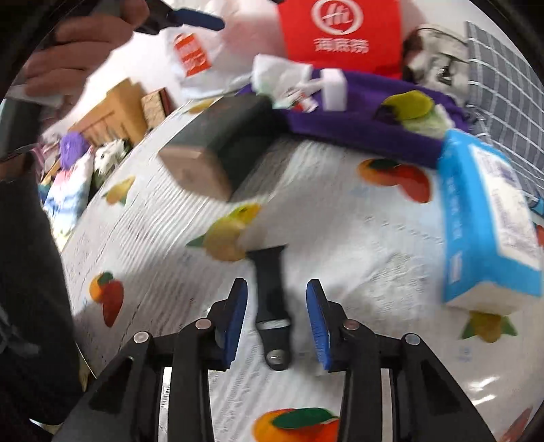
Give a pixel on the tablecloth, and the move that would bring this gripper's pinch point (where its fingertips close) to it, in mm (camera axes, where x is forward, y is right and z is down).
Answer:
(357,238), offset (30, 64, -31)

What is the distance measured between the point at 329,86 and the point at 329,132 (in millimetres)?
93

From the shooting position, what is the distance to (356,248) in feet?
0.51

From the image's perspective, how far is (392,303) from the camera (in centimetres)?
12.6

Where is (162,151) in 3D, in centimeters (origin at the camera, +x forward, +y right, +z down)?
(18.1, -11.6, -8.2)

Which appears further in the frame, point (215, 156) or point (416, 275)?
point (215, 156)

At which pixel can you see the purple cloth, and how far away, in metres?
(357, 126), 0.189 metres

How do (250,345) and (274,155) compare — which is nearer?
(250,345)

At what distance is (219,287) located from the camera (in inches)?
6.21

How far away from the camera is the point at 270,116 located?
8.27 inches

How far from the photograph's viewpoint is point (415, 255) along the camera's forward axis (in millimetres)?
141

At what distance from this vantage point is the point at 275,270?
15.8 cm

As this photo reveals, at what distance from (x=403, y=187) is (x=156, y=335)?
0.27m

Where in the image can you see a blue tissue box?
(486, 218)

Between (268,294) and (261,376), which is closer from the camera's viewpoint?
(261,376)

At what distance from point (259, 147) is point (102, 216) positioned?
0.27 m

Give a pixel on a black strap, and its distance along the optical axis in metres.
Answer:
(272, 306), 0.141 metres

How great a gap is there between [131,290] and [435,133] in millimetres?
370

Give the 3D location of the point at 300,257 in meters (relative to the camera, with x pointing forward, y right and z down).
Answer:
(0.160, 0.019, 0.020)

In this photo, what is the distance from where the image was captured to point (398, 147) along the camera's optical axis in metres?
0.18

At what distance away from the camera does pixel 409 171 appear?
187 mm
